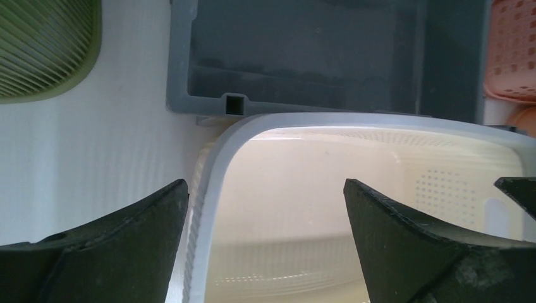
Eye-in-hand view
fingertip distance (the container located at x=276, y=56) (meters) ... 0.26
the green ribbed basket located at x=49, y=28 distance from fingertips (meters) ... 0.22
